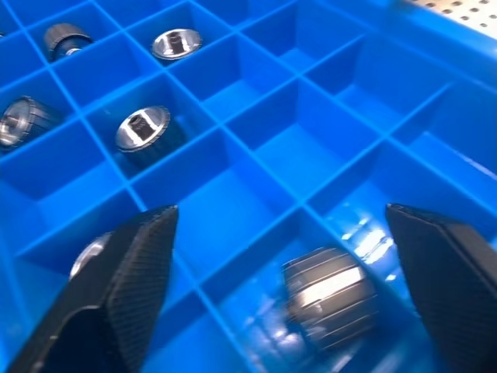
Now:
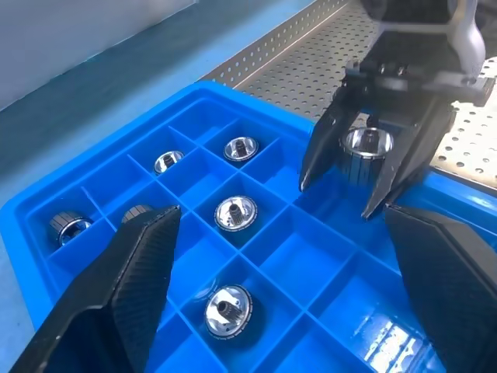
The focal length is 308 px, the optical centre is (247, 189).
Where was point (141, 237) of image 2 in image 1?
on the gripper
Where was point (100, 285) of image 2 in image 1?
on the gripper
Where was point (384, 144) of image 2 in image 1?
out of view
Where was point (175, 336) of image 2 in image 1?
[83, 154]
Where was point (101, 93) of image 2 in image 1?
out of view
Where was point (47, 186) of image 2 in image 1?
out of view
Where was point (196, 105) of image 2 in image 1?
out of view
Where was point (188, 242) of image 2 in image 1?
[120, 73]
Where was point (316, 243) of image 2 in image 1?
[260, 86]
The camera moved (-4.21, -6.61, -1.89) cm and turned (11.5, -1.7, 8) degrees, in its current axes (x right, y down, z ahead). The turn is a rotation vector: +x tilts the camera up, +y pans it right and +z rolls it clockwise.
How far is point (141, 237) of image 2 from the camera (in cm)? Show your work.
Match in image 1: it moves with the camera, so can't triangulate
Depth by eye ≈ 7.5 cm
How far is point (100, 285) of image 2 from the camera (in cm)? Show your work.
Match in image 1: it moves with the camera, so can't triangulate
Depth by eye ≈ 6.2 cm
